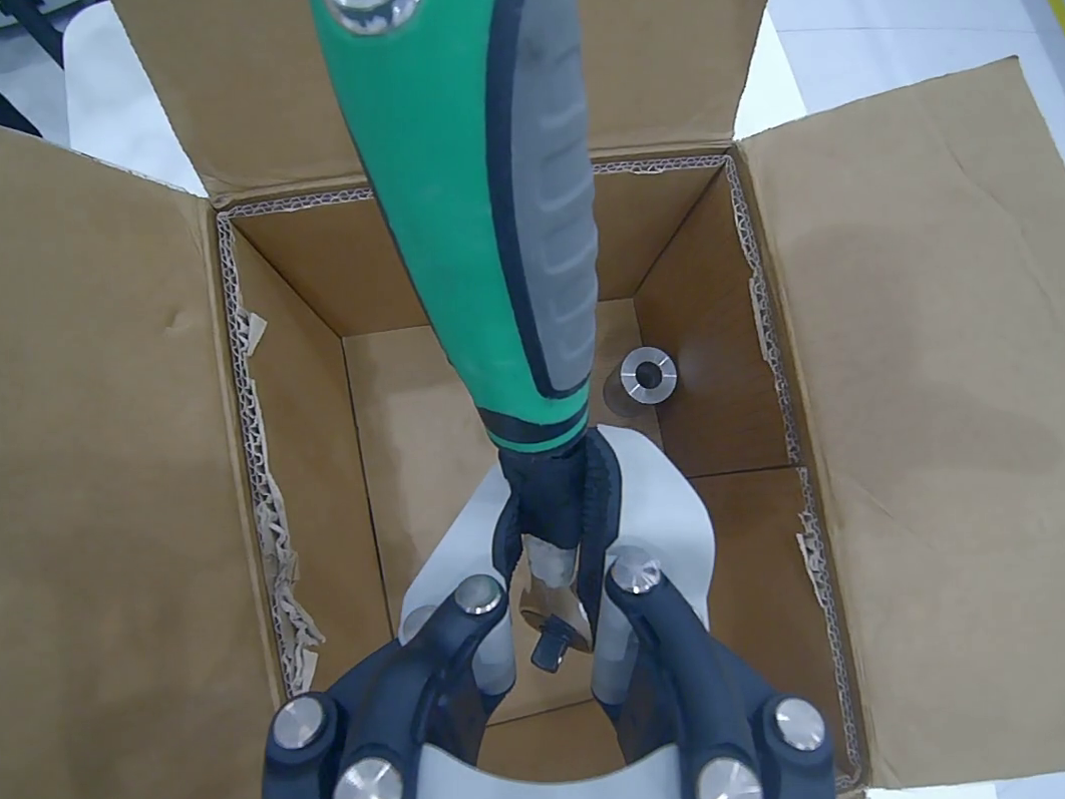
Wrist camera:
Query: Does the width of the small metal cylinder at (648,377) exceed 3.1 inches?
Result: no
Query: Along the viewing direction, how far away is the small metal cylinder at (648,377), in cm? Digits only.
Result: 33.6
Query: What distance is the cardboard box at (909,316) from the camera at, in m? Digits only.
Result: 0.200
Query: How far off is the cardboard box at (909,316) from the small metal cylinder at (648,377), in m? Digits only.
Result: 0.165
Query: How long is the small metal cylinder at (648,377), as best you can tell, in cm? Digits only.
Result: 5.8
